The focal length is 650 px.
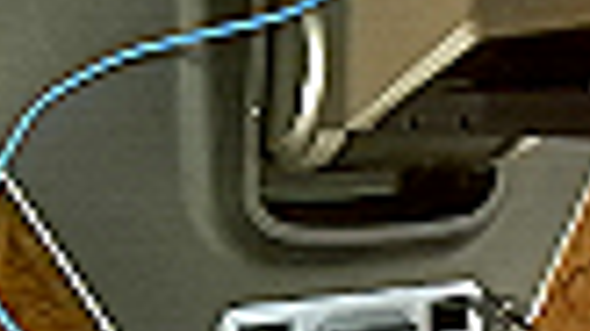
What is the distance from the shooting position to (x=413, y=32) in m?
0.301

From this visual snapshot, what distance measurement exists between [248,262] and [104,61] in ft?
0.536

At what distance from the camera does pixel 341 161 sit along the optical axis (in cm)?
40.1

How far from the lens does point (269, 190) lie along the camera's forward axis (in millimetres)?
461

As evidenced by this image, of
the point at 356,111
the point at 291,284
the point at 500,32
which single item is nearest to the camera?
the point at 500,32

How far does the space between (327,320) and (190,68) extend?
0.201 metres

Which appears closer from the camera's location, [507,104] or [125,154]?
[507,104]

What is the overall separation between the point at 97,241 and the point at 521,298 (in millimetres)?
352

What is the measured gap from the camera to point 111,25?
0.391 metres

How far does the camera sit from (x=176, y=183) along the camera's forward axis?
1.362 ft

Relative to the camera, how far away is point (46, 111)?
1.237ft

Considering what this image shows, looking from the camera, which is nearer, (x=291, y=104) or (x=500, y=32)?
(x=500, y=32)

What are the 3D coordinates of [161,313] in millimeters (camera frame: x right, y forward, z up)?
(-87, 423, -96)

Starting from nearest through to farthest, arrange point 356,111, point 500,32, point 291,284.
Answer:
point 500,32, point 356,111, point 291,284

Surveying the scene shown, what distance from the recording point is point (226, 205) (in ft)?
1.389

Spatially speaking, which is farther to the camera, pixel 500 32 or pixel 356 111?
pixel 356 111

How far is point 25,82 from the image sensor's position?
377mm

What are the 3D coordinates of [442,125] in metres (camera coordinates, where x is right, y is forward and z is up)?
(0.070, 0.314, 0.019)

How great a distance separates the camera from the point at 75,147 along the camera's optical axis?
0.386 meters

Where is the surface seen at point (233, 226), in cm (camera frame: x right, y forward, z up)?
(-4.1, 42.9, -4.0)

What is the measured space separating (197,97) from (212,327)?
15.4 centimetres

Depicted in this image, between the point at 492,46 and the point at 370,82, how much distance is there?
5.9cm

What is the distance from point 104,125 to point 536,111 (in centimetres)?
24.5
